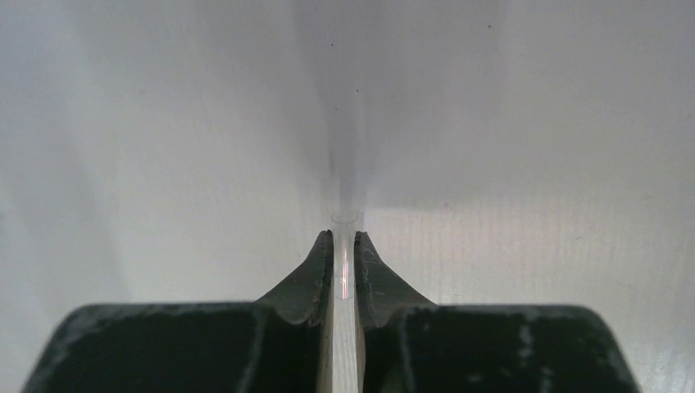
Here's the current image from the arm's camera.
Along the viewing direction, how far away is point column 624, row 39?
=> 11.8 centimetres
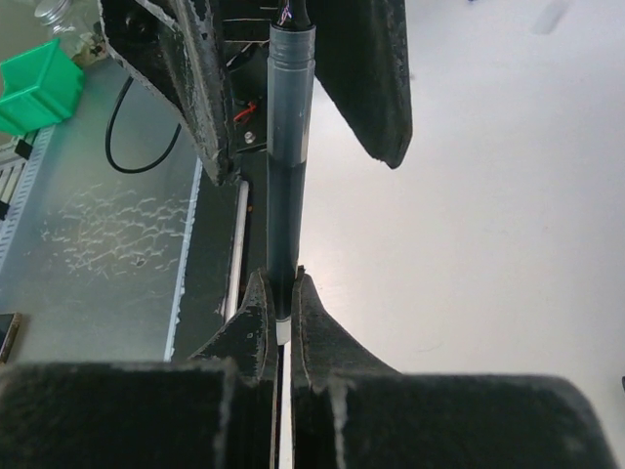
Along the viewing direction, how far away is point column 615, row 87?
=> 38.4 centimetres
